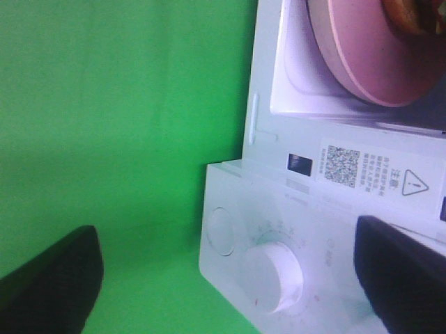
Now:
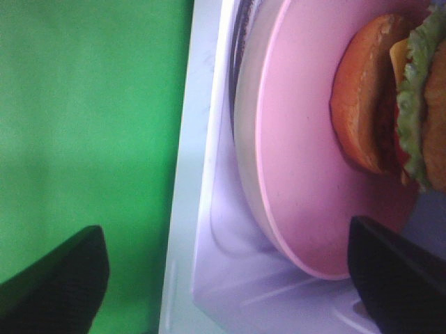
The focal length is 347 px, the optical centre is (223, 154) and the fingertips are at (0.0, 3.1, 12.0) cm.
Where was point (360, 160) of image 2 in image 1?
[402, 17]
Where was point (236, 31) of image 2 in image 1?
out of view
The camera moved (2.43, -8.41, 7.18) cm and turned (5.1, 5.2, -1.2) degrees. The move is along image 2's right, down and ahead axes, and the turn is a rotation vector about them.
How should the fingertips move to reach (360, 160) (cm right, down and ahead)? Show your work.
Same point in image 1: (402, 17)
Lens distortion: small
With the camera's turn undone = (402, 17) rotated by (-5.1, -5.2, 1.2) degrees = (362, 59)
Disparity in y = 59 - 160 = -101 px
Pixels from centre = 59 - 154 = -95 px
Depth = (focal length × move down - pixels from centre × move ahead) / disparity = (347 × (-8.41) - (-95) × 7.18) / (-101) = (-2918.27 - (-682.1)) / (-101) = -2236.17 / (-101) = 22.1 cm
Right of the camera = (x - centre x) × depth / focal length = (360 - 223) × 22.1 / 347 = 8.7 cm
Down from the camera = (y - centre y) × depth / focal length = (160 - 154) × 22.1 / 347 = 0.4 cm
From the fingertips = (right, down, depth) - fingertips = (8.7, 0.4, 22.1) - (0.0, 3.1, 12.0) = (8.7, -2.7, 10.1) cm
Would the fingertips close on that exact spot? no
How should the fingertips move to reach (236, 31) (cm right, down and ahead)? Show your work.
Same point in image 1: out of view, so can't triangulate
Depth by eye ≈ 17.7 cm
Right of the camera = (x - centre x) × depth / focal length = (236 - 223) × 17.7 / 347 = 0.7 cm
Down from the camera = (y - centre y) × depth / focal length = (31 - 154) × 17.7 / 347 = -6.3 cm
From the fingertips = (right, down, depth) - fingertips = (0.7, -6.3, 17.7) - (0.0, 3.1, 12.0) = (0.7, -9.4, 5.7) cm
Would the fingertips close on that exact spot? no
